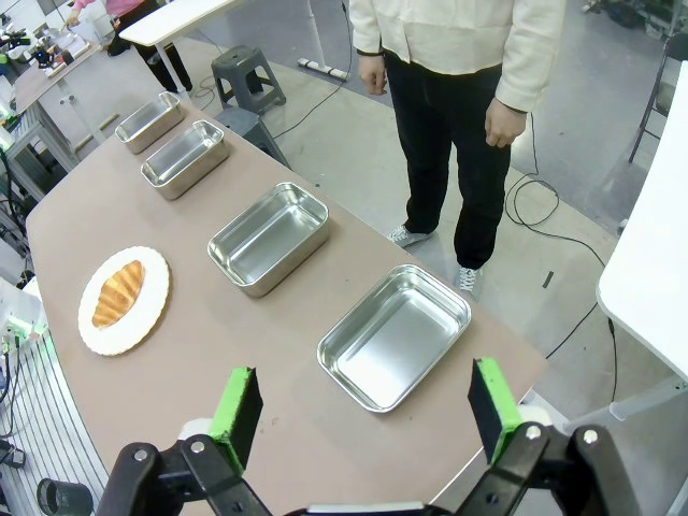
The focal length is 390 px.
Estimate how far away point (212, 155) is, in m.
0.755
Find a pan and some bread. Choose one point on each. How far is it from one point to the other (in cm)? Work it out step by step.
Pan: at (393, 337), depth ≈ 53.2 cm
Bread: at (117, 292), depth ≈ 60.9 cm
Offset in the image plane ≈ 47.3 cm
Depth offset = 60.9 - 53.2 = 7.7 cm
Straight-line distance = √(offset in the image plane² + depth offset²) = √(47.3² + 7.7²) = 47.9 cm
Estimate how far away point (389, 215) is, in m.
1.757
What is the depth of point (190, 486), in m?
0.087
